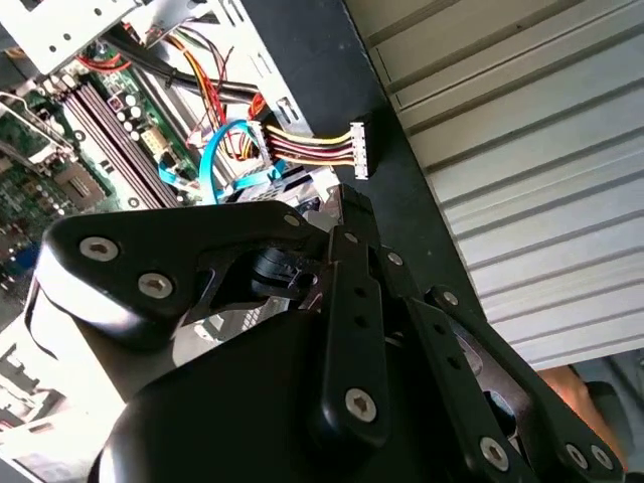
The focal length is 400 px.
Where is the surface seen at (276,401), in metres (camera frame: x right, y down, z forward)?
(-0.007, 0.027, 0.066)

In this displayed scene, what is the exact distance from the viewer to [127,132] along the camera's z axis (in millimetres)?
355

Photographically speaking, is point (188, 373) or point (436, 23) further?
point (436, 23)

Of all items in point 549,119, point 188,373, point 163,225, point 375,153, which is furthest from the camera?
point 549,119

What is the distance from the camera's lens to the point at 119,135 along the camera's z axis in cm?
35.7

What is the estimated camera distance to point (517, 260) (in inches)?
16.17

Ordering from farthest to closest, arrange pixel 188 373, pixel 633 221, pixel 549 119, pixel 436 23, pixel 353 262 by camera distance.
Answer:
pixel 633 221 → pixel 549 119 → pixel 436 23 → pixel 353 262 → pixel 188 373

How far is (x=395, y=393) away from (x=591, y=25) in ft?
1.140

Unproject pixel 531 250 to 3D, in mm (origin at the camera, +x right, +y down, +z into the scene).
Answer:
(215, 11, 403)

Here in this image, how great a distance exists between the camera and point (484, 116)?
34.1 cm

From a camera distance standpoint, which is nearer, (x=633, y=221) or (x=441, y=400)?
(x=441, y=400)

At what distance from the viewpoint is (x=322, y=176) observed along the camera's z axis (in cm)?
19.7

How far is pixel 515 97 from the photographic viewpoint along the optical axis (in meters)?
0.330

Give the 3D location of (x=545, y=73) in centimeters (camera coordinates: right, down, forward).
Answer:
(18.2, -13.4, 31.8)

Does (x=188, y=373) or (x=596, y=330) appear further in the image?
(x=596, y=330)

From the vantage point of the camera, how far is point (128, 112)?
348 millimetres

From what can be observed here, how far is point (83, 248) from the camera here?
0.239 ft

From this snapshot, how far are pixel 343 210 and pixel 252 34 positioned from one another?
8.6cm

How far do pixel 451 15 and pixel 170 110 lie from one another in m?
0.248

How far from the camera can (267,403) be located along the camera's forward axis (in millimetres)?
65

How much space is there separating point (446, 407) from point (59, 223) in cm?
7.9

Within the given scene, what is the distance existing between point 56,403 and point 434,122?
456 mm

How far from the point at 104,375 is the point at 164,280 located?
0.063ft
